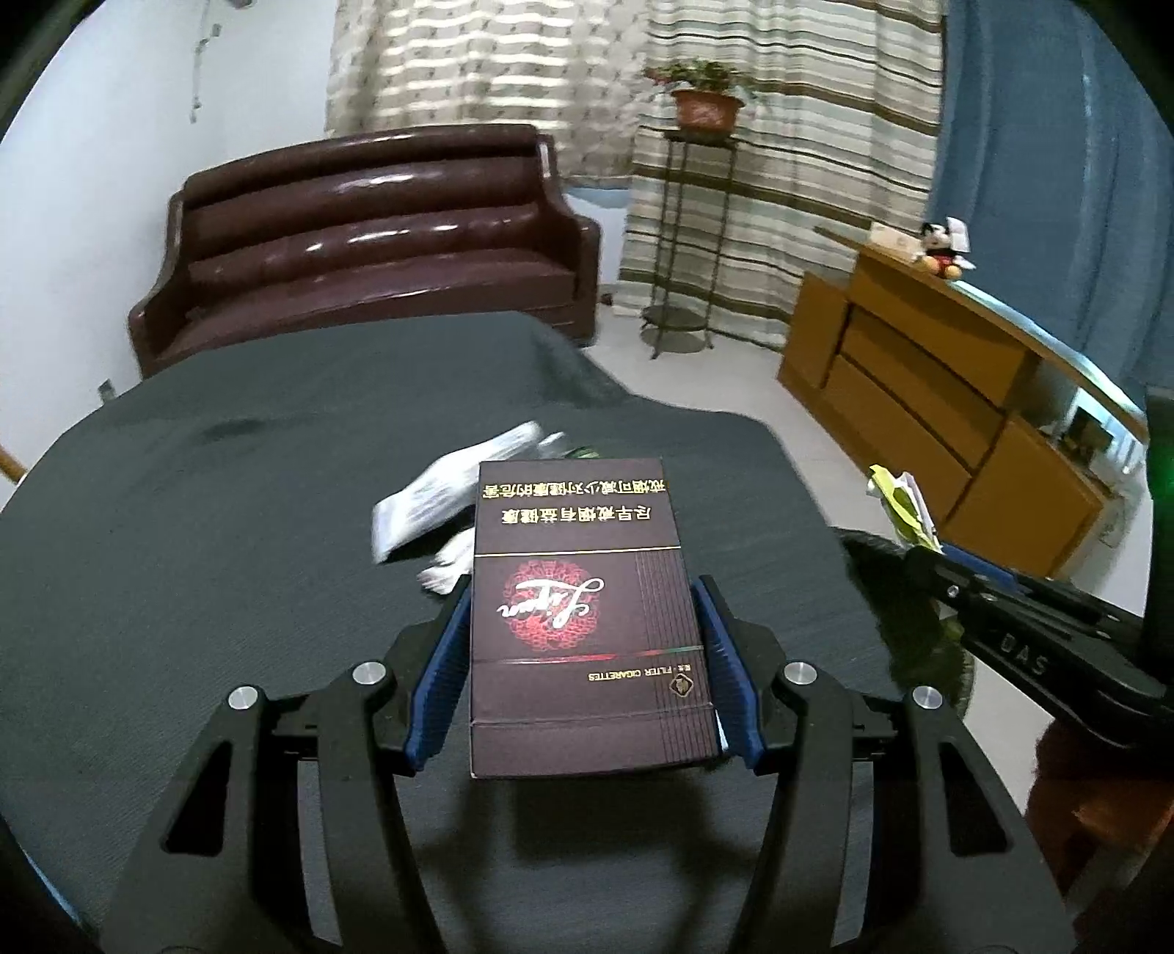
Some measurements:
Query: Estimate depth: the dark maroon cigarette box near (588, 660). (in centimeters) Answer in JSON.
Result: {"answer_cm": 9.3}
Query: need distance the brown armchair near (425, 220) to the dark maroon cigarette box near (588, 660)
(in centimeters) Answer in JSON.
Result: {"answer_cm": 208.7}
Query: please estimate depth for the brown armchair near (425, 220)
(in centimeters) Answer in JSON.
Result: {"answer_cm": 167.7}
